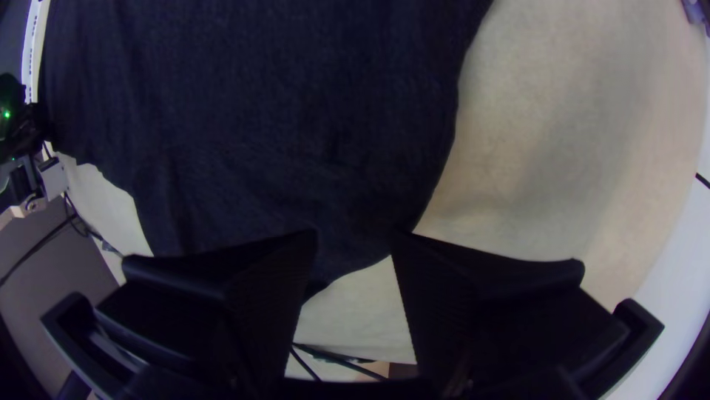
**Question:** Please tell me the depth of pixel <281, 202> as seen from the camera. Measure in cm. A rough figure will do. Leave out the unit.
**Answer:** 14

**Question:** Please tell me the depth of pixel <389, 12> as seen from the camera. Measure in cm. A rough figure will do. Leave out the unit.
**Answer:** 9

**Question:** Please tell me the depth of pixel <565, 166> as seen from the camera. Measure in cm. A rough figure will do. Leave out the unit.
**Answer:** 11

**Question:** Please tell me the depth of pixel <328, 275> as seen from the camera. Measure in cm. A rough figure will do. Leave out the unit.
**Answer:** 16

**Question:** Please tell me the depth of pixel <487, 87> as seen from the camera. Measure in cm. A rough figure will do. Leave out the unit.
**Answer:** 10

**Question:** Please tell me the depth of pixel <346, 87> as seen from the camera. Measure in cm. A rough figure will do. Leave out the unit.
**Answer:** 11

